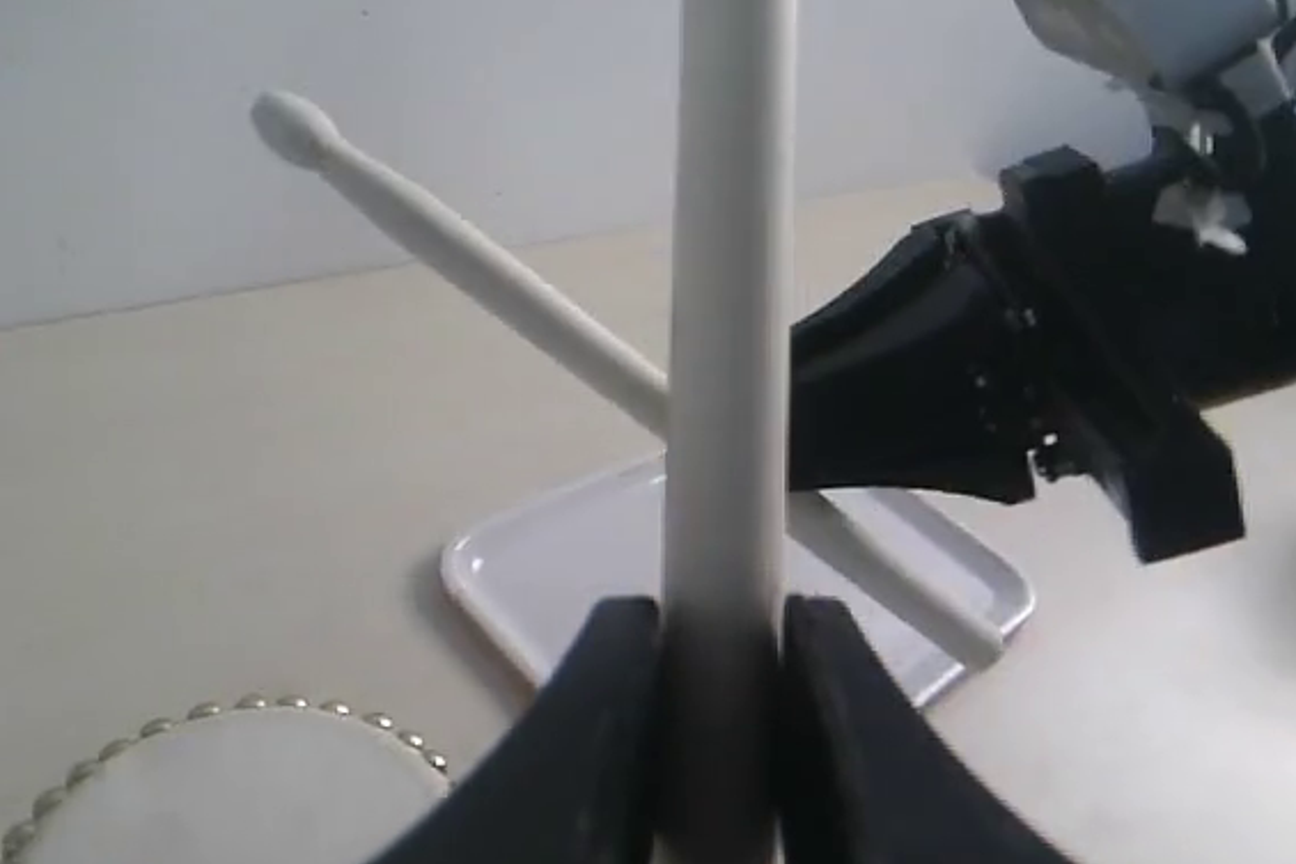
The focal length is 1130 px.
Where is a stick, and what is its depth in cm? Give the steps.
Pixel: (737, 223)
Edge pixels: (668, 429), (787, 433)
Apparent span = √((787 − 668)² + (433 − 429)²) = 119 px
True span ≈ 1.1 cm
Depth = focal length × true span / apparent span = 1130 × 1.1 / 119 = 10.4 cm
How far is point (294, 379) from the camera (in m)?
0.614
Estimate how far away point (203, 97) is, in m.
0.579
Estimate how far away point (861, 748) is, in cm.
8.6
